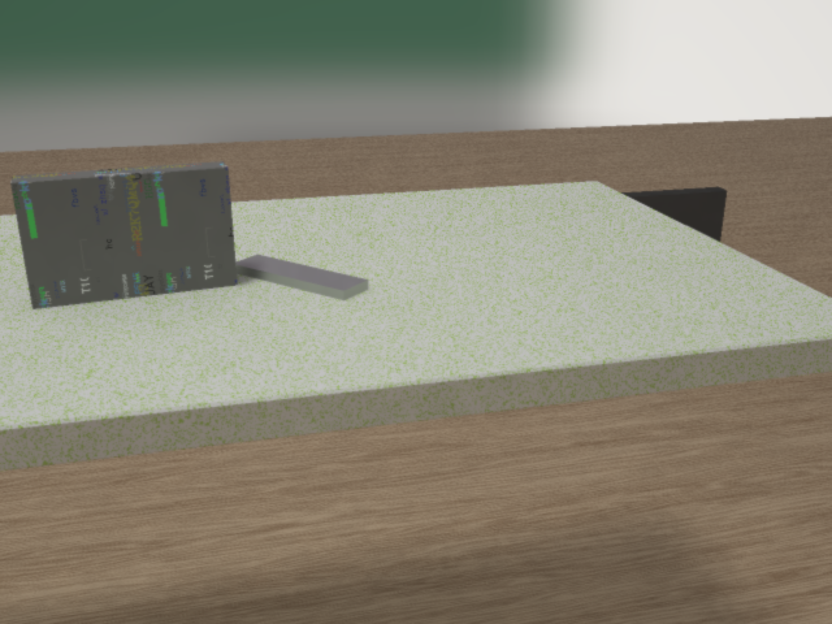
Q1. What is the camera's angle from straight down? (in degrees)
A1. Approximately 69 deg.

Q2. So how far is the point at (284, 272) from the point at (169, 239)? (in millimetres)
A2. Approximately 97 millimetres.

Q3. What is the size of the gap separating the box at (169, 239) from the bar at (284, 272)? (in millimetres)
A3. Approximately 8 millimetres.

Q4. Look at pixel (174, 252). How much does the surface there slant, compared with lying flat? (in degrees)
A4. Approximately 90 deg.

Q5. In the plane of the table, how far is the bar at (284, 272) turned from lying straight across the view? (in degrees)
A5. Approximately 34 deg.

